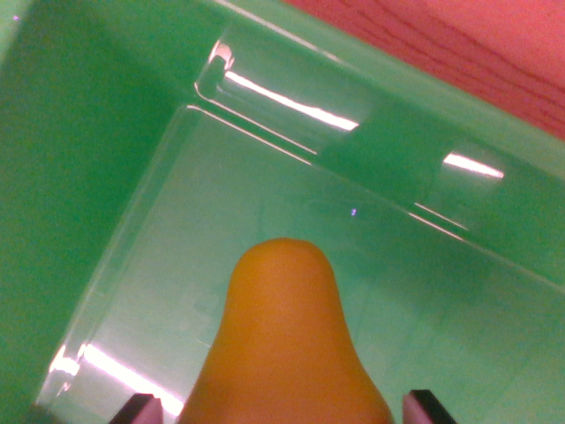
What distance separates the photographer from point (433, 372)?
29.7 centimetres

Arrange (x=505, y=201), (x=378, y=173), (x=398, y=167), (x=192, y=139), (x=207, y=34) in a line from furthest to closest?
(x=192, y=139), (x=378, y=173), (x=398, y=167), (x=505, y=201), (x=207, y=34)

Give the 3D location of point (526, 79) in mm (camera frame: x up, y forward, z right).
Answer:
(76, 297, 131)

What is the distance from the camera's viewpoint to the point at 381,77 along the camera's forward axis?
172 millimetres

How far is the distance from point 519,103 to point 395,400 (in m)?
0.176

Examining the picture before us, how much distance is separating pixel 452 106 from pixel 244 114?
0.481 feet

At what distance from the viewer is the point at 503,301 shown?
0.964ft

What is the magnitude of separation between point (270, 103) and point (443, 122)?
0.107 meters

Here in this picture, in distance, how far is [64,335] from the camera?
12.10 inches

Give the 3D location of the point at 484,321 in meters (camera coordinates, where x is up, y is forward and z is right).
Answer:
(-0.056, 0.295, 0.107)

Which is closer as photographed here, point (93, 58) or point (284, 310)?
point (284, 310)

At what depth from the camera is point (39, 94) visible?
20.1 cm

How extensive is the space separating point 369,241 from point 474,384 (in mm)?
96

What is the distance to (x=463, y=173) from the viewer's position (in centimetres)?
21.6

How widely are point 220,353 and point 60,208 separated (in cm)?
14.5

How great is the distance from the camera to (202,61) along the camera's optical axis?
243 mm

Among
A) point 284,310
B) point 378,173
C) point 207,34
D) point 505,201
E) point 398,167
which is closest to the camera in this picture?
point 284,310

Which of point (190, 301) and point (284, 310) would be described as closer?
point (284, 310)

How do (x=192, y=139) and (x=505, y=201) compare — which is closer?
(x=505, y=201)

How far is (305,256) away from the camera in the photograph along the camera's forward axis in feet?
0.490

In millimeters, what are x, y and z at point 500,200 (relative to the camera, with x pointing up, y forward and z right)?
(7, 227, 90)

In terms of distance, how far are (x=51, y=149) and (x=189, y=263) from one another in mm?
105

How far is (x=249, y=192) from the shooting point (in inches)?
11.83
